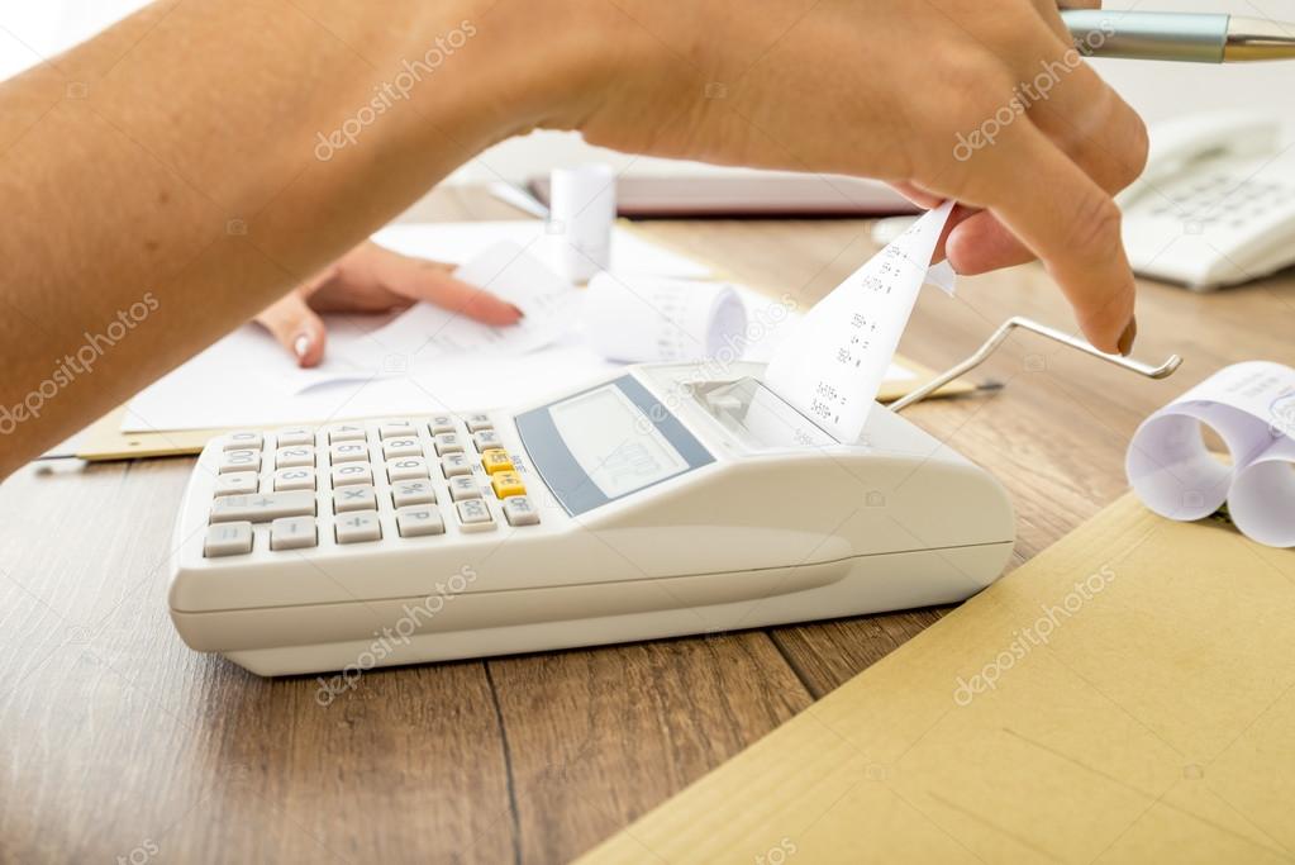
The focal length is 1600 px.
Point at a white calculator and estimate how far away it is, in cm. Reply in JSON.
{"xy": [571, 524], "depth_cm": 39.3}
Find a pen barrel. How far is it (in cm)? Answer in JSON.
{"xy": [1148, 36], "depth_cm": 43.2}
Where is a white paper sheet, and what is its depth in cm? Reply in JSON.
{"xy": [400, 378], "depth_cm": 58.0}
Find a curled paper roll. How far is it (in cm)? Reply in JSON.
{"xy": [661, 318], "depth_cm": 60.8}
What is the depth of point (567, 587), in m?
0.389
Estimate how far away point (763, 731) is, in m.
0.370
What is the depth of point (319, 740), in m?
0.362
